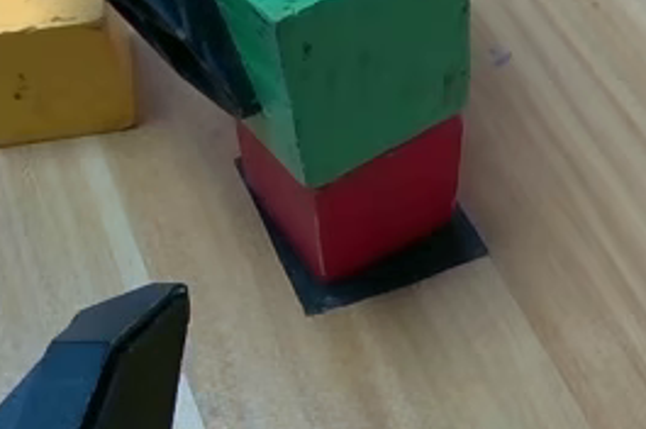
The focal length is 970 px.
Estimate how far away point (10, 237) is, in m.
0.250
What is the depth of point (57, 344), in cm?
10.2
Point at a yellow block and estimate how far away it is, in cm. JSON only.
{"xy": [37, 49], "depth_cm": 24.4}
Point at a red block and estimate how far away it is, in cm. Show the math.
Pixel: (347, 225)
Opposite edges: (261, 204), (453, 197)
Size in pixels = √((453 − 261)² + (204 − 197)²) = 192 px
True size ≈ 4.9 cm
Depth = focal length × true size / size in pixels = 970 × 4.9 / 192 = 24.8 cm
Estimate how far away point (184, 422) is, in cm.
22.2
